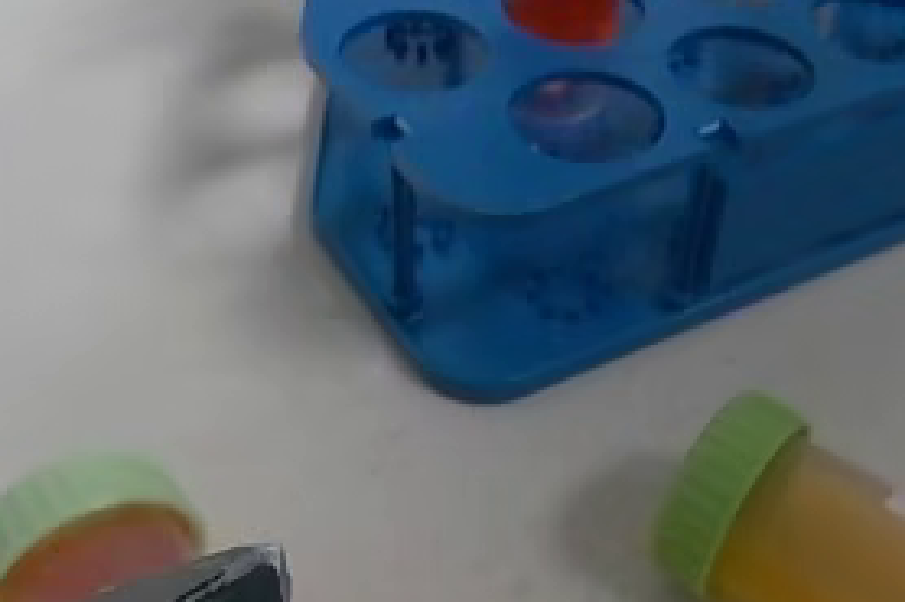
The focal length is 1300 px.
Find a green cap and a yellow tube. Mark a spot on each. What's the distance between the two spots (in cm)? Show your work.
Green cap: pixel (743, 440), depth ≈ 19.6 cm
Yellow tube: pixel (799, 548), depth ≈ 19.6 cm
Offset across the image ≈ 1.8 cm
Depth offset = 19.6 - 19.6 = 0.0 cm
Straight-line distance = sqrt(offset across the image^2 + depth offset^2) = sqrt(1.8^2 + 0.0^2) = 1.8 cm
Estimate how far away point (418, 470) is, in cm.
22.6
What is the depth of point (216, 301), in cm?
24.9
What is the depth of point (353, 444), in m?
0.229
